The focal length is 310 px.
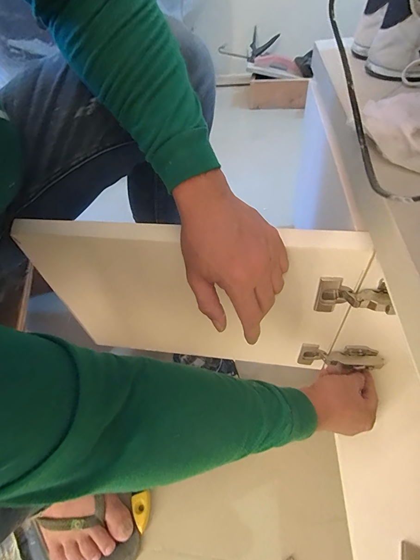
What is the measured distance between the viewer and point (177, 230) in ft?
1.127

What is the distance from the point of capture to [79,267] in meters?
0.407

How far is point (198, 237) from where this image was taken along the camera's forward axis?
0.291 m

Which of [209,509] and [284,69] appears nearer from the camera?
[209,509]

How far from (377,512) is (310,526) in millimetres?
94

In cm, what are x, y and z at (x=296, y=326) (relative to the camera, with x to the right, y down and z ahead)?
(11.9, 6.4, 42.4)

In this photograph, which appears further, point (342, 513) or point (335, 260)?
point (342, 513)

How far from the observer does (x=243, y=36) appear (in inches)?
55.89

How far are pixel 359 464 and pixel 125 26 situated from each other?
611mm

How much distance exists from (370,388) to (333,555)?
22.5 cm

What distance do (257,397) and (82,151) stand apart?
1.159 ft

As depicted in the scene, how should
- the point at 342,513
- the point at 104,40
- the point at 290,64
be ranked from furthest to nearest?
the point at 290,64 → the point at 342,513 → the point at 104,40

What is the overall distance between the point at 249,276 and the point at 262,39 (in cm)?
154.5

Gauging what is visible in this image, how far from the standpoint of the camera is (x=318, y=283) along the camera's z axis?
1.158ft

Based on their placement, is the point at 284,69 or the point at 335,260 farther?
the point at 284,69

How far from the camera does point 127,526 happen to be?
435mm

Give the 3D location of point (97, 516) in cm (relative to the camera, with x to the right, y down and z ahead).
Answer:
(-15.9, 33.3, 43.2)

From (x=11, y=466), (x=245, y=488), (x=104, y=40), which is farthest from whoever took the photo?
(x=245, y=488)

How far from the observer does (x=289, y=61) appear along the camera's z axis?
1.249m

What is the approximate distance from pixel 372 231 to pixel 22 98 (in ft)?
1.380

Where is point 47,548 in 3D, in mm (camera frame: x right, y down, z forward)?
(-235, 388, 443)

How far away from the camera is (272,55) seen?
1286 mm

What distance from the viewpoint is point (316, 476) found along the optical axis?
0.472 m
